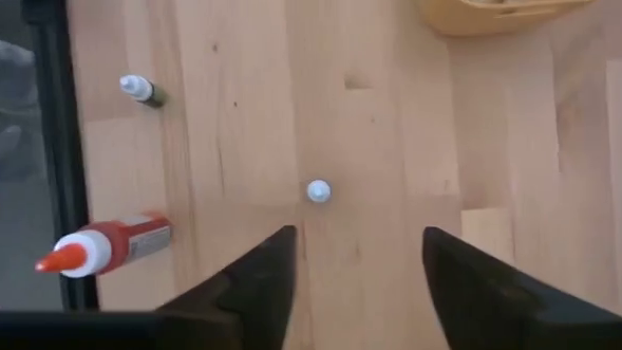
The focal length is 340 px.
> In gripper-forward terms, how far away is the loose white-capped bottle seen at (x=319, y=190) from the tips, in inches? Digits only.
5.9
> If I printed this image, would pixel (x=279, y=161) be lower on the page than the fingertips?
no
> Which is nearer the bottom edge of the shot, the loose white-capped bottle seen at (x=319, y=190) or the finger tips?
the finger tips
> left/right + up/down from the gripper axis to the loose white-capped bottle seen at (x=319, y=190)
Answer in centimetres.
left: 2.0, down: 3.7
